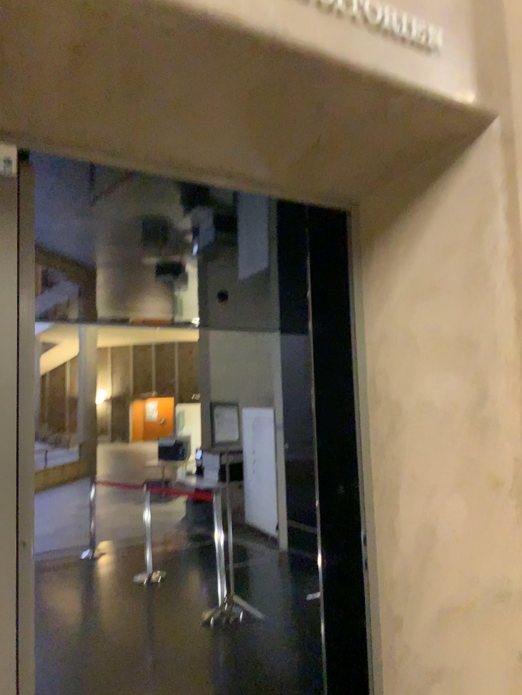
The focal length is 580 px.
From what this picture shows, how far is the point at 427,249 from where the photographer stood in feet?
7.59

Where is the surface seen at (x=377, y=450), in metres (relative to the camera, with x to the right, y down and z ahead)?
(0.50, 0.47, 2.42)

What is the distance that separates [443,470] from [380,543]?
0.44 m

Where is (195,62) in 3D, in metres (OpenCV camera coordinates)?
(-0.19, -0.81, 1.68)

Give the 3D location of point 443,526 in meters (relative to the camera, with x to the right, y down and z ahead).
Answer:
(0.70, 0.72, 2.21)

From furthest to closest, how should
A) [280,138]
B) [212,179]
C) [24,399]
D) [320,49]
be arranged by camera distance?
1. [212,179]
2. [280,138]
3. [24,399]
4. [320,49]

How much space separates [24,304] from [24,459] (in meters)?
0.50

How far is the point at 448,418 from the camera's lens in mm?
2217

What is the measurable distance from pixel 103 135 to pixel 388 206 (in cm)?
120

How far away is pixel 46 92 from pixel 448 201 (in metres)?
1.49

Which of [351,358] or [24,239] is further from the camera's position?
[351,358]

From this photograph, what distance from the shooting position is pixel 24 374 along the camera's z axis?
1.87m

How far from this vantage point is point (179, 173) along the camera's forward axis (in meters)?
2.15

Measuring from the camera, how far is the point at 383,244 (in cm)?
245

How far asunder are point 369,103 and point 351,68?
21 centimetres

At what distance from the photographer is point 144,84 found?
1735 mm

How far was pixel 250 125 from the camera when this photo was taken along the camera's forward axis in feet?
6.54

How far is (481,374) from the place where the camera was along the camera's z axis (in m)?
2.13

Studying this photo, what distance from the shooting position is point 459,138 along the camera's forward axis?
2.20 metres

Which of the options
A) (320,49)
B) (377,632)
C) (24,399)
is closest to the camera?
(320,49)

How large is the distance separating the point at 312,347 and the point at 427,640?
1.32 meters

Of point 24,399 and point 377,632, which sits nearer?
point 24,399

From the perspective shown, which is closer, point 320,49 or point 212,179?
point 320,49
